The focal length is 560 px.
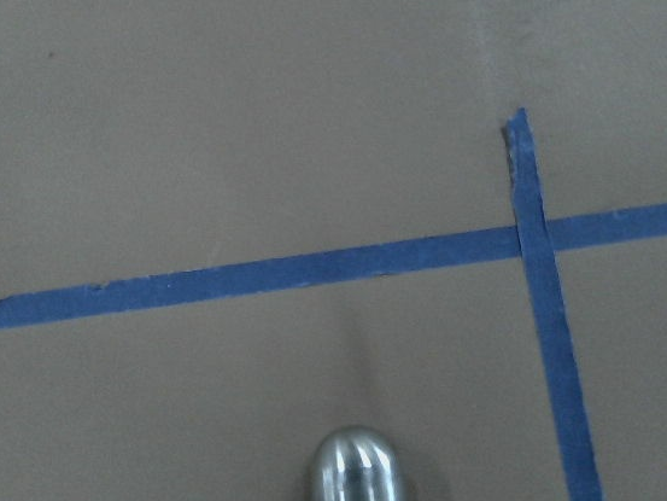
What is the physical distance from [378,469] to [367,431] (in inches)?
0.42

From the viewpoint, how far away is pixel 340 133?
0.178 metres

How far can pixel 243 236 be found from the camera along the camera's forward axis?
0.572ft

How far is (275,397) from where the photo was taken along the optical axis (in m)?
0.168

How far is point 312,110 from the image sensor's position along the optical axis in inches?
7.06

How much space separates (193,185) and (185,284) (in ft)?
0.103

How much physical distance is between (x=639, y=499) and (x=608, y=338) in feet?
0.152

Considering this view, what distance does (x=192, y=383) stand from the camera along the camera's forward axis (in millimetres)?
168

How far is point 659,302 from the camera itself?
172 mm

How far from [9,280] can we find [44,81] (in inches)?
2.58

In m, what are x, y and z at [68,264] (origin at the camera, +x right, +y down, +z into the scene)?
(-0.083, 0.005, 0.173)

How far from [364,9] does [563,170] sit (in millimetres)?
83

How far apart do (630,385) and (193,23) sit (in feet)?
0.581

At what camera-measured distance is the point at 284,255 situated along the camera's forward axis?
0.173 metres

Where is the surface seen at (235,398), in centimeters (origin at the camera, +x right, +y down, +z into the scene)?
(-2.9, 4.4, 16.8)

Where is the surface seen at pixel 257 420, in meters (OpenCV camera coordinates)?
(-0.023, 0.051, 0.167)

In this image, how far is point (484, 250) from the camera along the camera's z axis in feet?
0.570

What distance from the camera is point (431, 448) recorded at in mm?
166
